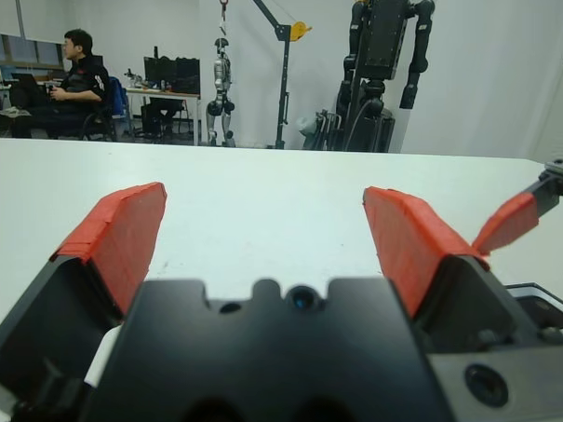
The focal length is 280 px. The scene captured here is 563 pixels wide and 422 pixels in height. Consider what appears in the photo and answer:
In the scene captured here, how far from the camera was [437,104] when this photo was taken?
2439mm

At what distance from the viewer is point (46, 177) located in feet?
1.32

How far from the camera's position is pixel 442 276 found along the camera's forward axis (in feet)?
0.26

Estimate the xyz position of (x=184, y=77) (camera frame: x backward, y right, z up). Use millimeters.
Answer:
(-2636, -916, 1258)

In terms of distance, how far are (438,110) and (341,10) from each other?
117.8 centimetres

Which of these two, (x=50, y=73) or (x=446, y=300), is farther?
(x=50, y=73)

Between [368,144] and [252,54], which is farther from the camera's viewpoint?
[252,54]

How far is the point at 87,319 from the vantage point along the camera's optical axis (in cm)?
7.4

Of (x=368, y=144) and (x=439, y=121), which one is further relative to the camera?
(x=439, y=121)

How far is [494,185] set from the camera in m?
0.56

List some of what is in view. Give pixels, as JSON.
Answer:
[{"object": "seated person", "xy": [75, 82]}]

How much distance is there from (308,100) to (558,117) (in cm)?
210.1

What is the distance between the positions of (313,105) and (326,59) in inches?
15.64

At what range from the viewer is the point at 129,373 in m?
0.04

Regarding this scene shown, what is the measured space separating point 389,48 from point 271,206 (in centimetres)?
151.5

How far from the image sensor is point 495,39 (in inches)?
88.94

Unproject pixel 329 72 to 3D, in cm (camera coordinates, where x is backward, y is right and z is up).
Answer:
(-260.4, 43.7, 125.9)

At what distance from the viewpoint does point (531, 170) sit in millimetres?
744
